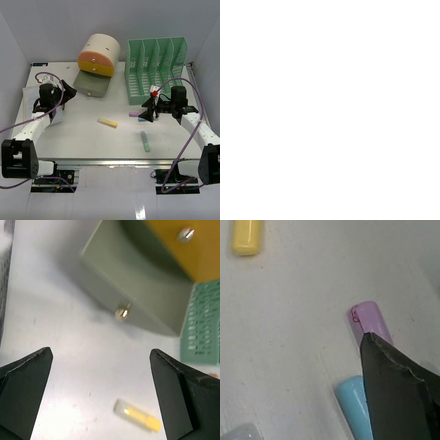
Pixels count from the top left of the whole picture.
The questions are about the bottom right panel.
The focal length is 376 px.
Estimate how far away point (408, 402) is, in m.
0.091
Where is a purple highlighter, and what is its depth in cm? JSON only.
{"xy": [369, 321], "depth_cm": 28.8}
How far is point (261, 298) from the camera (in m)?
0.314
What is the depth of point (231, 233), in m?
0.334
